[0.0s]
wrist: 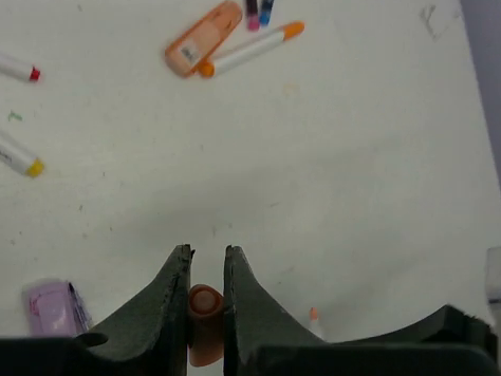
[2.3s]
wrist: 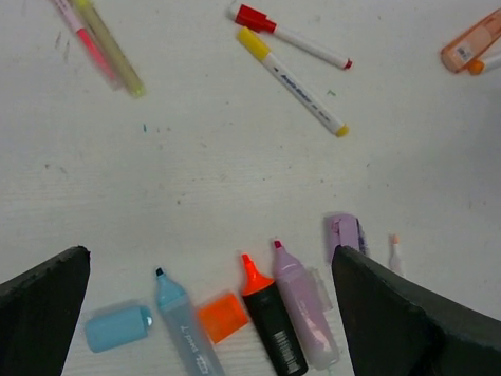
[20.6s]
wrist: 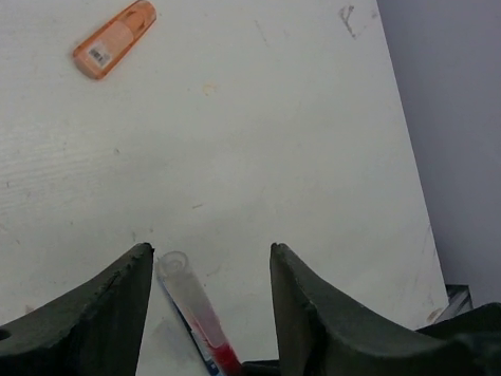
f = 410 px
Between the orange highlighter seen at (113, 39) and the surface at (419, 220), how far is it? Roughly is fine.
Approx. 49 centimeters
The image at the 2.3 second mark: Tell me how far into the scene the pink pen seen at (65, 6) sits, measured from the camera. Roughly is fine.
Approx. 31 centimeters
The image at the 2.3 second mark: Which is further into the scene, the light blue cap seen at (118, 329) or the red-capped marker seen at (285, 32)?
The red-capped marker
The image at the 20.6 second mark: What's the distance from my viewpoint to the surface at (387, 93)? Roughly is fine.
Approx. 59 centimeters
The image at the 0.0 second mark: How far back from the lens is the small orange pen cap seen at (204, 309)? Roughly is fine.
Approx. 12 centimeters
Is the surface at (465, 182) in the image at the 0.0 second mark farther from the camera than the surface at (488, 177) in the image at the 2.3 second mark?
Yes
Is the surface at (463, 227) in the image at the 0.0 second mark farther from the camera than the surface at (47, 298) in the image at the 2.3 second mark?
Yes
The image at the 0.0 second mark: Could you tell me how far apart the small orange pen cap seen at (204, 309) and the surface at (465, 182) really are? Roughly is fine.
Approx. 51 centimeters
